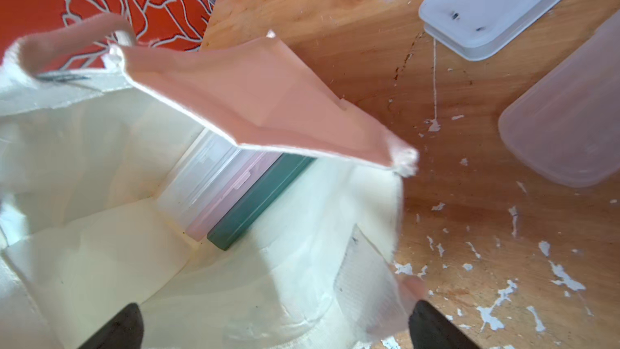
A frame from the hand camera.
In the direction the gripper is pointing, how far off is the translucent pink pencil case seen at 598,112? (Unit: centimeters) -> 12.5 cm.
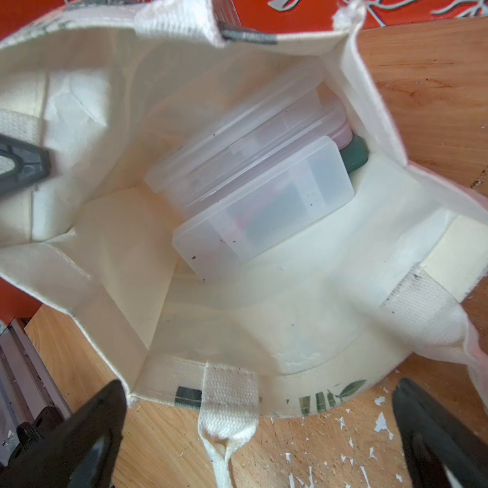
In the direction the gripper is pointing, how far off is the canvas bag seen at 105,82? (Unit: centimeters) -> 12.2 cm.
